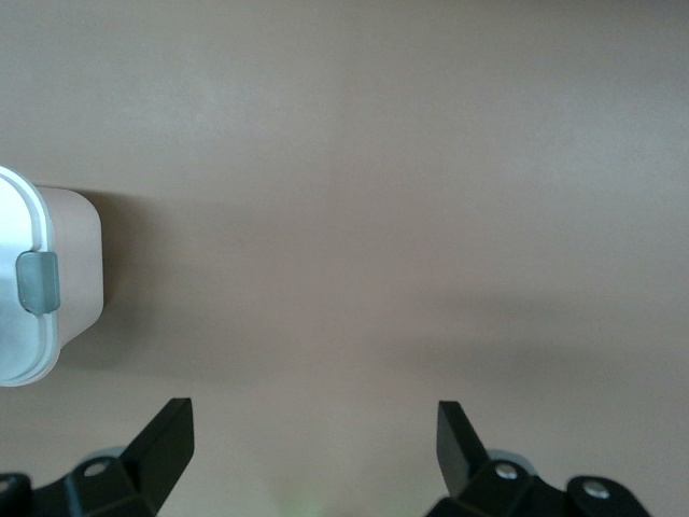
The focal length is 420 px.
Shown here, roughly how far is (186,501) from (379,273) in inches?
18.82

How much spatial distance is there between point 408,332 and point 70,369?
50.7 centimetres

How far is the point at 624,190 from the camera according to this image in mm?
554

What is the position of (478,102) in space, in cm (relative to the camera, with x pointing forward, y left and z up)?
(53.8, -17.0, 20.4)

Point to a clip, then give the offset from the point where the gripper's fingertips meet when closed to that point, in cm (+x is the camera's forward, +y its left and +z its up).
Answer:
[40, 282], offset (25.5, 30.1, 3.7)

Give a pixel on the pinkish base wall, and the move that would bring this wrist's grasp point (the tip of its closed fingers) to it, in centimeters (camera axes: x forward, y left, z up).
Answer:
(79, 270), offset (34.8, 32.2, 4.6)

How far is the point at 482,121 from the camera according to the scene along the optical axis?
54.2 cm

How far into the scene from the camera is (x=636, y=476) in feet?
2.07

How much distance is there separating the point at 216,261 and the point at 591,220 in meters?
0.52

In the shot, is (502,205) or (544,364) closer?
(502,205)

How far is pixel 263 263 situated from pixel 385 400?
270 mm

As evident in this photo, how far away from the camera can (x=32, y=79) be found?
54.4cm

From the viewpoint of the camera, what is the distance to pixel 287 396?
0.62 m

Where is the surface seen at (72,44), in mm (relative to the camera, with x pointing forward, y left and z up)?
(535, 356, 279)

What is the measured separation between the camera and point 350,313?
59.3 centimetres

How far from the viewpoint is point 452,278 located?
0.58 m

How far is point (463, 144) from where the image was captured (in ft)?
1.80

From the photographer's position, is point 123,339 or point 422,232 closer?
point 422,232

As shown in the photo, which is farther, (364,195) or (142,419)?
(142,419)
